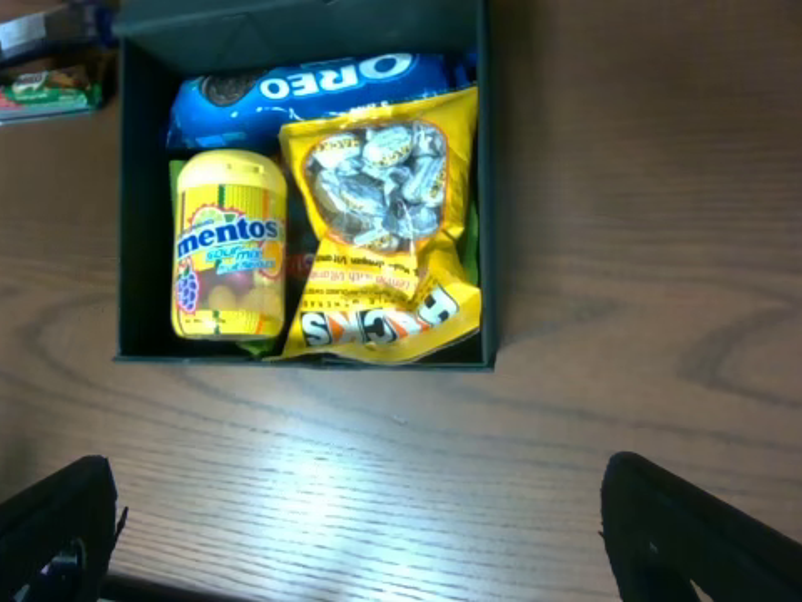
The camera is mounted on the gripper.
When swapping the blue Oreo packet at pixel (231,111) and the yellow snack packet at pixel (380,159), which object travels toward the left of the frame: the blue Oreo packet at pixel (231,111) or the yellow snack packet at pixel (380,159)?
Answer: the yellow snack packet
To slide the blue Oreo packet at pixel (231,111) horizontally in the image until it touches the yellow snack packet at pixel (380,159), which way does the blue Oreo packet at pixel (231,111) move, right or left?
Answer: right
